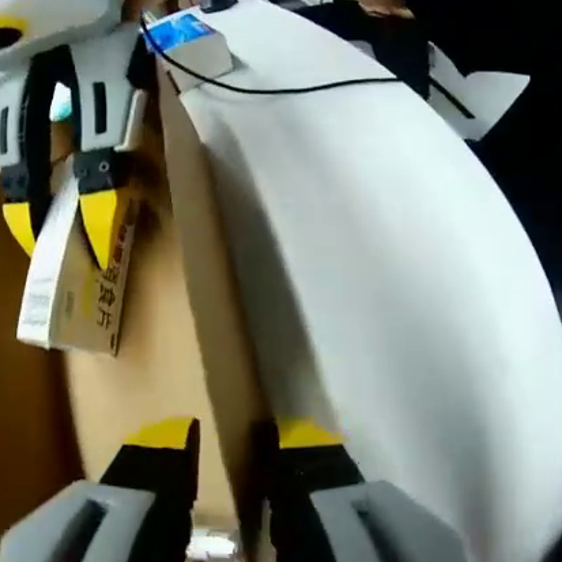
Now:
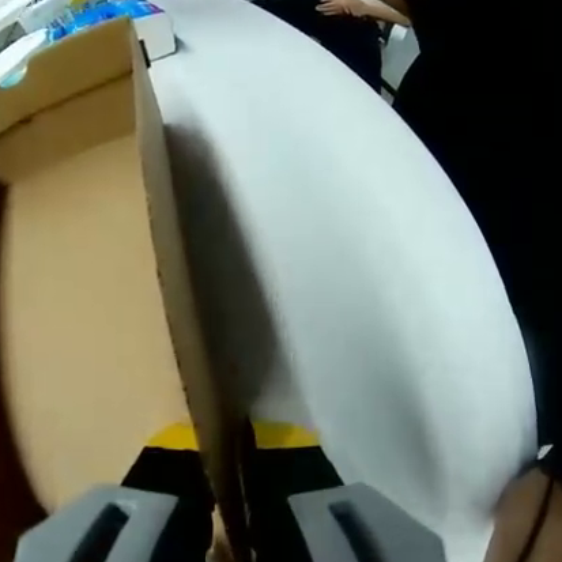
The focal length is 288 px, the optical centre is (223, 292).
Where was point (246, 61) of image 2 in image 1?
[301, 75]
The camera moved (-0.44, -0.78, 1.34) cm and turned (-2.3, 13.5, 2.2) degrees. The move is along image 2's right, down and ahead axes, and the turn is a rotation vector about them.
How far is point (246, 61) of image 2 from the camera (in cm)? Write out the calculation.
In image 1: (301, 75)
Lens distortion: too large to triangulate
Depth ≈ 19.9 cm
